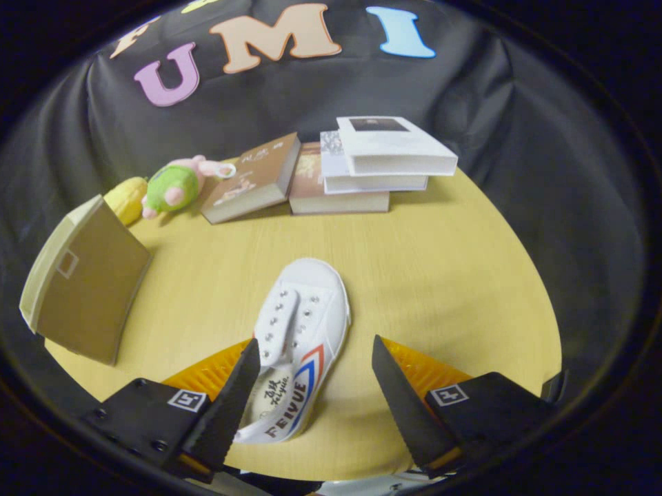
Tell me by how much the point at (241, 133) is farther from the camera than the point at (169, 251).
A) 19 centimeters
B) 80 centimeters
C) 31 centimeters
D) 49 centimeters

C

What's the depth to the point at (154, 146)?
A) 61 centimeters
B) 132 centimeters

A

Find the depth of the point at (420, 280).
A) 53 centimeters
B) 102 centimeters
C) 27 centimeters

C

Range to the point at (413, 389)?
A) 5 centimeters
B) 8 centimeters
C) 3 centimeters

B

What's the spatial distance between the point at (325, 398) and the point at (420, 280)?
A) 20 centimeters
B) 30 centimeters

A

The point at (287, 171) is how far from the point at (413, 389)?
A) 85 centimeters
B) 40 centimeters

B

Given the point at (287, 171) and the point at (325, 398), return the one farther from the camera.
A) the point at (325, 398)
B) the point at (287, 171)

B

